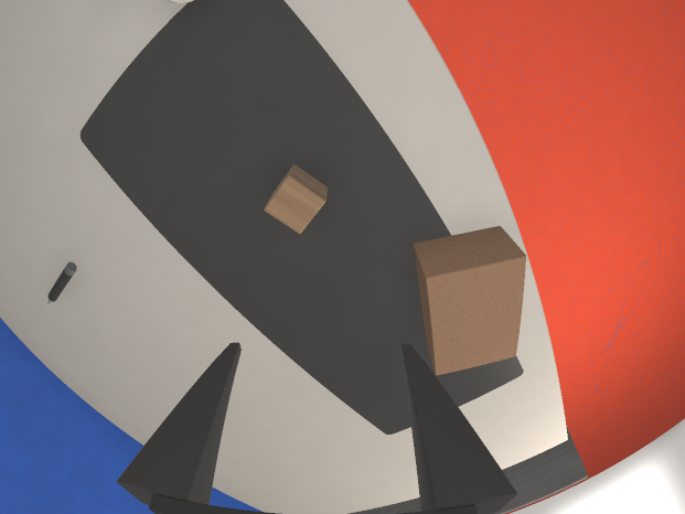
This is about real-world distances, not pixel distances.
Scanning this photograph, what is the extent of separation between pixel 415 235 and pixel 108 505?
78.9 cm

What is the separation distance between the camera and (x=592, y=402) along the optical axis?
1.79 metres

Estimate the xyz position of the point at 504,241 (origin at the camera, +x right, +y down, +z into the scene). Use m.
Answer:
(0.167, -0.017, 0.328)

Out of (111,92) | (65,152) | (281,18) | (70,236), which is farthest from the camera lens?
(70,236)

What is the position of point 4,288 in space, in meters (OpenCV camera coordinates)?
(-0.620, 0.057, 0.415)

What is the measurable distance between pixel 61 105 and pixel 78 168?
0.268ft

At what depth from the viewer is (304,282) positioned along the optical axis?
39.5 centimetres

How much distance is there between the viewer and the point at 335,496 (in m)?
0.73

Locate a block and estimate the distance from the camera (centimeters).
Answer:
(297, 199), 30.1 centimeters

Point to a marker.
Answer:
[62,281]

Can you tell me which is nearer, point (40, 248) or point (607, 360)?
point (40, 248)

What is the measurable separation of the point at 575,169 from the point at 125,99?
4.325 feet

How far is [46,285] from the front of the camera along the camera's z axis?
0.41 meters

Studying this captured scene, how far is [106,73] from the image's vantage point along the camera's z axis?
269mm

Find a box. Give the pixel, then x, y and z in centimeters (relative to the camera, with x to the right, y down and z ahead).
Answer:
(471,297), at (12.6, 3.9, 32.0)

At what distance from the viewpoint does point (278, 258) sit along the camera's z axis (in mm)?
379

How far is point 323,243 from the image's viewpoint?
0.37 metres

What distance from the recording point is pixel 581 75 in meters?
0.86

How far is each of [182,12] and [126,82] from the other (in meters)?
0.09

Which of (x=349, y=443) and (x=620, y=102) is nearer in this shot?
(x=349, y=443)
